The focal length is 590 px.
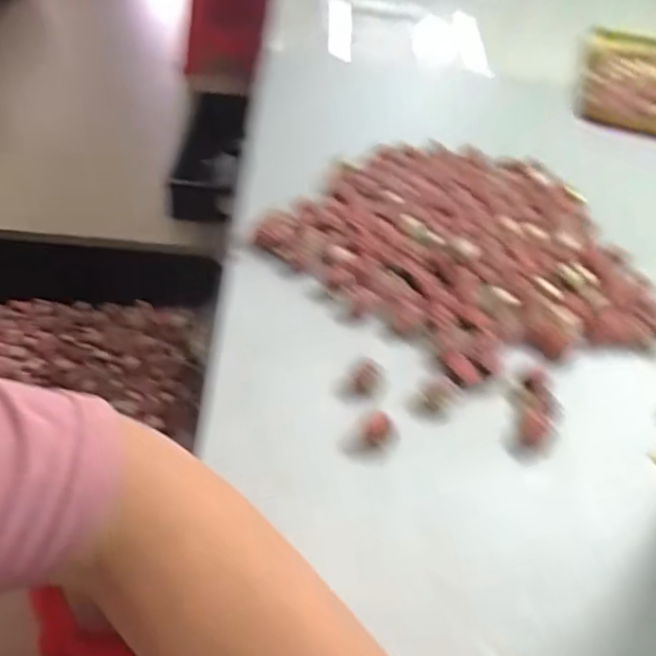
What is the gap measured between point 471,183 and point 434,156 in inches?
1.98

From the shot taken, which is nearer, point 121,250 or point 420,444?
point 420,444

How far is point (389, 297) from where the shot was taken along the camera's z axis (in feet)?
1.437

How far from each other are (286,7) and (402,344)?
2.733 feet

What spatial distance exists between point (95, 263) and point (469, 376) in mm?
552

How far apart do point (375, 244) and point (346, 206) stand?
0.159 feet

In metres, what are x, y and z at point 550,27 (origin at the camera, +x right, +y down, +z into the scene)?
(0.515, -0.698, 1.632)

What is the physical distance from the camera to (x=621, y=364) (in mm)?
433

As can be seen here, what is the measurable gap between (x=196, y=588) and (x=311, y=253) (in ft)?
1.025

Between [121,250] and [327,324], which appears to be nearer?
[327,324]

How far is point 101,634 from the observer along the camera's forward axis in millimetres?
799

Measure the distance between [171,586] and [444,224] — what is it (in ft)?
1.263

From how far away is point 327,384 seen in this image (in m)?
0.381

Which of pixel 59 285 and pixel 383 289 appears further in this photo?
pixel 59 285

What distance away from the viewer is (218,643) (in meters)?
0.180

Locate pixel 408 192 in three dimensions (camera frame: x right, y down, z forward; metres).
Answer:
(0.064, -0.109, 0.536)

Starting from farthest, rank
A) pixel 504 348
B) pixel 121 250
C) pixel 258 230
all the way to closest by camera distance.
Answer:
pixel 121 250 > pixel 258 230 > pixel 504 348

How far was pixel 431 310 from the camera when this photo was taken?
42.1 cm

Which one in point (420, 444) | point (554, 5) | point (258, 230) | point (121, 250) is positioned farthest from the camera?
point (554, 5)

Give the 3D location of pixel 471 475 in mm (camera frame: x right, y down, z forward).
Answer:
(83, 88, 350)

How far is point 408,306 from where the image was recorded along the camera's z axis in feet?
1.415

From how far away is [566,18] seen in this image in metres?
1.622

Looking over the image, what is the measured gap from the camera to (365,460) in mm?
343
